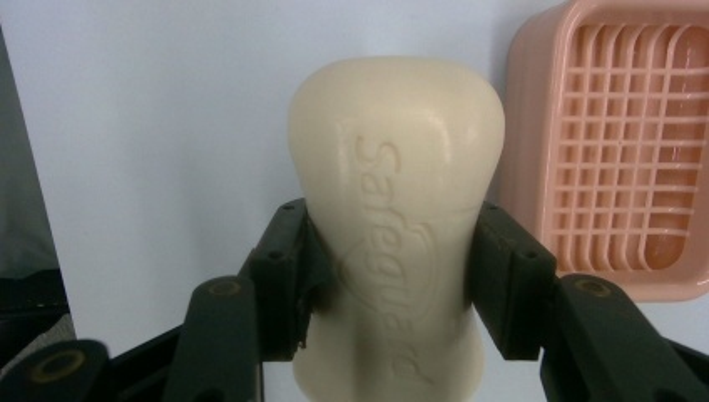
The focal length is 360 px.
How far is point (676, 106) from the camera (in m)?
0.150
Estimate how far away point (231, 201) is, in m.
0.169
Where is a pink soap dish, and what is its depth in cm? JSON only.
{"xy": [604, 190], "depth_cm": 15.6}
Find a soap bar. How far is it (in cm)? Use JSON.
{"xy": [397, 121], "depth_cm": 7.2}
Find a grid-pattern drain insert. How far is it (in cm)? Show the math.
Pixel: (634, 121)
Endpoints: (618, 270), (640, 25)
Apparent span = sqrt((640 - 618)^2 + (270 - 25)^2) = 246 px
Real span ≈ 10.3 cm
Distance from the camera = focal length * real span / apparent span = 360 * 10.3 / 246 = 15.1 cm
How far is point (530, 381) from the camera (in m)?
0.204
